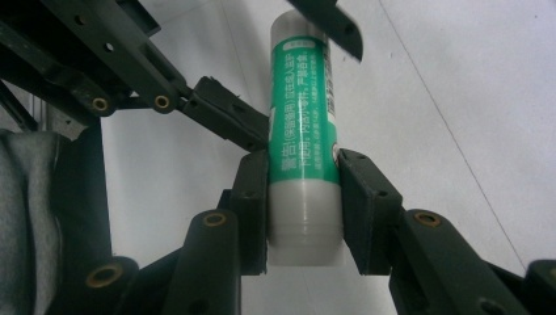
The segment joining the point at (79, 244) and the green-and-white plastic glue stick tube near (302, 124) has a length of 17 centimeters.
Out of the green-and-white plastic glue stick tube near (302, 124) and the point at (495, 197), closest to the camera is the green-and-white plastic glue stick tube near (302, 124).
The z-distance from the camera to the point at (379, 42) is 16 centimeters.
